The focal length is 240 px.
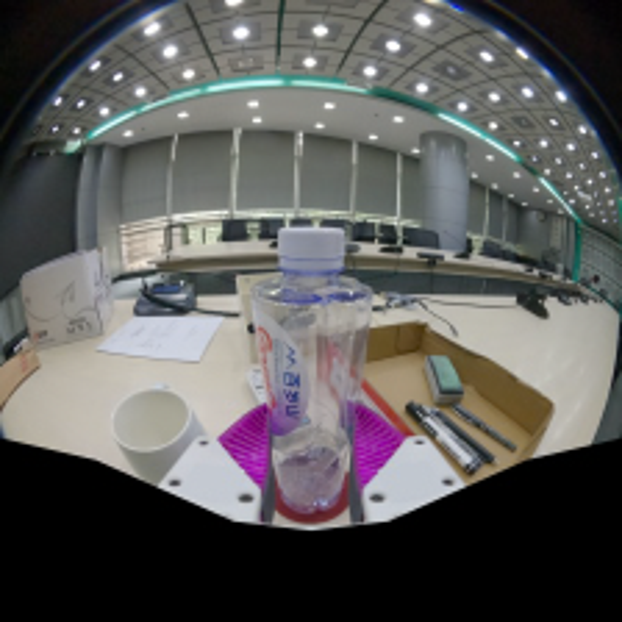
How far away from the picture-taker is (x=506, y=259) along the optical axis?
3.257m

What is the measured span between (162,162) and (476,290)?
6415 mm

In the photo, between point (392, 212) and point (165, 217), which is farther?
point (392, 212)

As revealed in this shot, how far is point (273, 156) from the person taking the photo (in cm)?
451.6

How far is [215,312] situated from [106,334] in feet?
1.059

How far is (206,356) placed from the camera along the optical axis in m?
0.426

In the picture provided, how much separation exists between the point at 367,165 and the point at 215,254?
5127 millimetres

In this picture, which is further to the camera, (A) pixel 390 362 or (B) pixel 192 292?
(B) pixel 192 292

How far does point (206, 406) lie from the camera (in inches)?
11.98

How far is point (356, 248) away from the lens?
73.07 inches

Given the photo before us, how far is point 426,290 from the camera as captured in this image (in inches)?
114.28

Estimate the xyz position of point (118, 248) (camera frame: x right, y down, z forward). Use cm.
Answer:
(-414.5, -130.3, 376.0)

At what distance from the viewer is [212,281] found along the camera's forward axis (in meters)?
2.193

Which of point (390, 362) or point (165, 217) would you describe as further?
point (165, 217)

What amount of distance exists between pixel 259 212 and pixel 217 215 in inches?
35.96

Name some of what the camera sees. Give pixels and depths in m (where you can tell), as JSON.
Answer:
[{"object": "cup", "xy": [154, 429], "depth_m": 0.185}, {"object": "bottle", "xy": [312, 376]}]

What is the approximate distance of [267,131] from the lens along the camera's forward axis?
4.235 m

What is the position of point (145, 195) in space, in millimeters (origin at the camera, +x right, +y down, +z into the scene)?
(-3583, -2448, 3824)
